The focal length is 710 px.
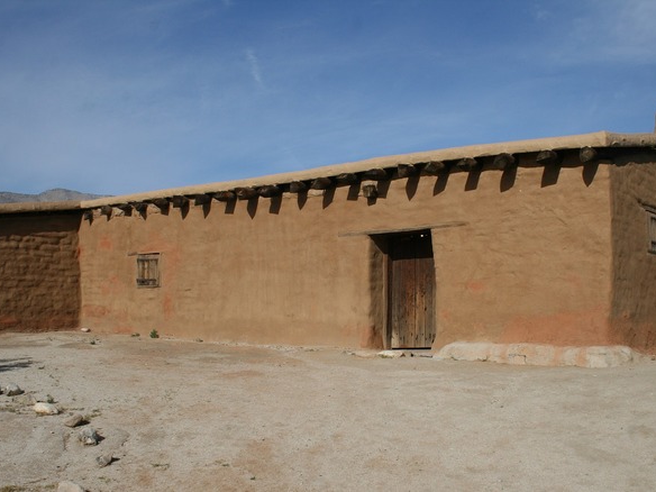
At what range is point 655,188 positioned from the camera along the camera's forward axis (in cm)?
1089

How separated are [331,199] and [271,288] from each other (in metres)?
2.13

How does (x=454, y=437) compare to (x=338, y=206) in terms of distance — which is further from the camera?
(x=338, y=206)

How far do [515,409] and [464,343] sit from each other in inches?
136

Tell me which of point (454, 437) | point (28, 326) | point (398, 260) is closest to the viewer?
point (454, 437)

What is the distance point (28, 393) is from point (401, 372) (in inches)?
171

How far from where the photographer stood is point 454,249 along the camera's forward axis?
10.8 m

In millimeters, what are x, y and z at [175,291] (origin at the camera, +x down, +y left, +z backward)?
(942, 3147, -14782)

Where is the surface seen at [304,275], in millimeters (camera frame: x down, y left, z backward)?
(531, 407, -12641)

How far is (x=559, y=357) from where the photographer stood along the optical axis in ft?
30.7

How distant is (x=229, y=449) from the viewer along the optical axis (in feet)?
19.9

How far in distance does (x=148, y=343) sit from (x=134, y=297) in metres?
2.52

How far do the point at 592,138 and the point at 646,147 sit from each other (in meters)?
1.65

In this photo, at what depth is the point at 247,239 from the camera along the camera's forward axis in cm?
1360

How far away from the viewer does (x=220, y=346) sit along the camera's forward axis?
41.9ft

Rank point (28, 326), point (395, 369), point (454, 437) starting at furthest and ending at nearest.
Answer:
point (28, 326) → point (395, 369) → point (454, 437)

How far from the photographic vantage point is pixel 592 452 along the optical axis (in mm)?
5733

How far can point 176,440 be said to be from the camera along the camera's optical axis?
20.7 ft

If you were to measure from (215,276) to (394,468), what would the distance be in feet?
29.6

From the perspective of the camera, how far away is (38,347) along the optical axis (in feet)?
40.5

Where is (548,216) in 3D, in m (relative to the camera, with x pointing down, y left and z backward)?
(-0.42, -3.13, -9.92)

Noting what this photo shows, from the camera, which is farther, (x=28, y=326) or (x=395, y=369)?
(x=28, y=326)

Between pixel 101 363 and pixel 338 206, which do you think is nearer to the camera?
pixel 101 363
